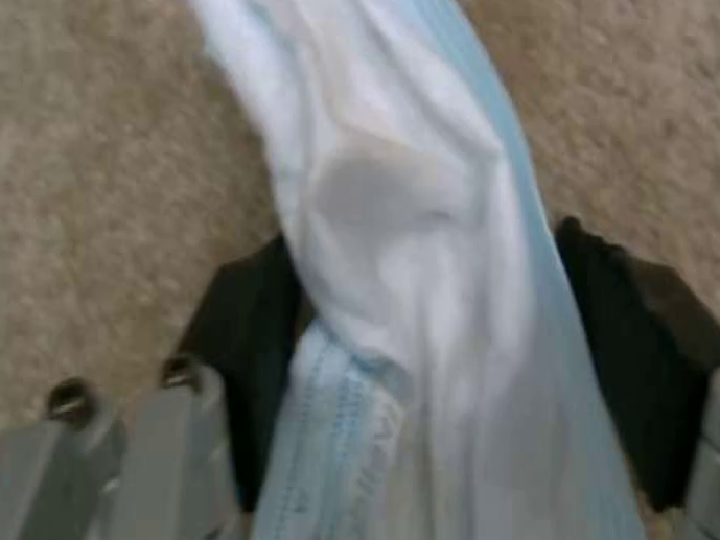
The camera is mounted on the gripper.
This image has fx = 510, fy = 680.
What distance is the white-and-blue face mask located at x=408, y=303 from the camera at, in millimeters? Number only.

115

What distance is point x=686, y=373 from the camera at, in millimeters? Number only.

84

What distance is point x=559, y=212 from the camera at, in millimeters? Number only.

130

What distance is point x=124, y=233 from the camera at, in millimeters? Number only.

136

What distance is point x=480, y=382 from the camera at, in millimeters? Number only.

110

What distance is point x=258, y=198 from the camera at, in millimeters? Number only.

139

